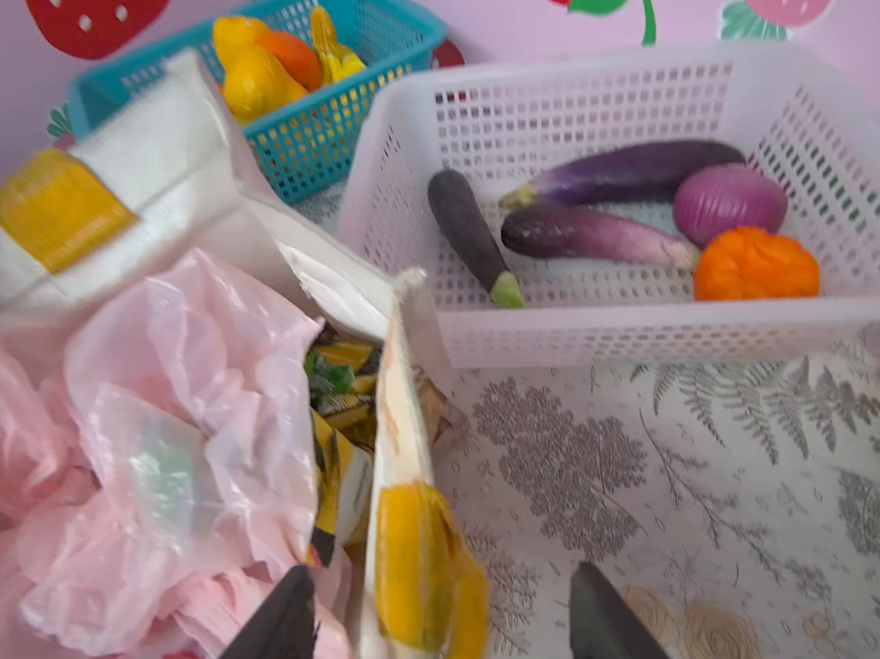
How far forward, along the gripper's axis, is the orange ribbed toy vegetable from the tips of the jaws?
A: 21.7 cm B: 37.0 cm C: 63.0 cm D: 107.5 cm
A: 21.7 cm

Are the gripper fingertips closer than 67 cm to the purple onion?
A: No B: Yes
B: Yes

Which direction, left or right, aligns the end effector with the orange ribbed toy vegetable?
A: right B: left
A: right

What left-right shift would put the TCP in line with the white basket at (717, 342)?
A: 17.3 cm left B: 17.3 cm right
B: 17.3 cm right

